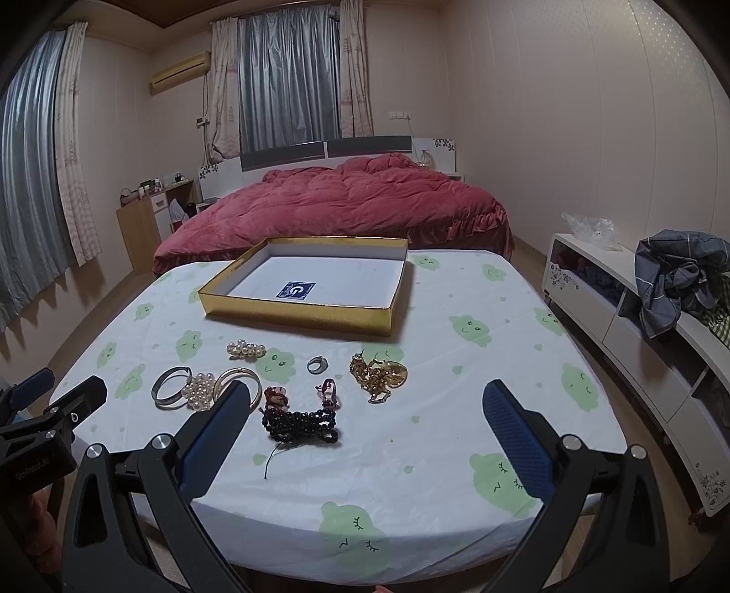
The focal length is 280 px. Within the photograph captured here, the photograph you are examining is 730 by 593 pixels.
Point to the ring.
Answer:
(317, 364)

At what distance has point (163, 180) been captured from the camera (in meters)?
2.517

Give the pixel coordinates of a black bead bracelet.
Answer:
(301, 424)

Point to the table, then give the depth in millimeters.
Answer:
(410, 456), 206 millimeters

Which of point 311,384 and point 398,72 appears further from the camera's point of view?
point 398,72

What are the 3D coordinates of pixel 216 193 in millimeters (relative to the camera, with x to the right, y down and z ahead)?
(-1743, -1326, 2789)

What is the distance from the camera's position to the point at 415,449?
211 millimetres

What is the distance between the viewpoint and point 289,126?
2.583 metres

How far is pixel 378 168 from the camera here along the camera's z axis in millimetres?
2346

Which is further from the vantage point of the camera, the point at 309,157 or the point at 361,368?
the point at 309,157

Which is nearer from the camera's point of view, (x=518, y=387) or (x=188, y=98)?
(x=518, y=387)

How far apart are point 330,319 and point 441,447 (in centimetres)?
20.7

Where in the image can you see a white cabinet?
[638,328]

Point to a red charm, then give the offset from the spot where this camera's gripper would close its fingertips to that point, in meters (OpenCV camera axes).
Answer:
(276, 396), offset (-0.089, 0.054, 0.132)

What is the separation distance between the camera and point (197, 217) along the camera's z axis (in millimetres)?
1405

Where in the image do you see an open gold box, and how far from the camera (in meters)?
[296, 314], 0.365 meters

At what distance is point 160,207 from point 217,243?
1.863 m

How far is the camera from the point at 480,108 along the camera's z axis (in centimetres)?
195.8

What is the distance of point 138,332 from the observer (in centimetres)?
37.5

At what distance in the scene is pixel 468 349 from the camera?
313 millimetres

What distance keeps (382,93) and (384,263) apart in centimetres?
299.1

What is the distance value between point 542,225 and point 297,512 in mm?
2073

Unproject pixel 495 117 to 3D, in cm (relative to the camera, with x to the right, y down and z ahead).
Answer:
(110.8, -158.5, 178.0)
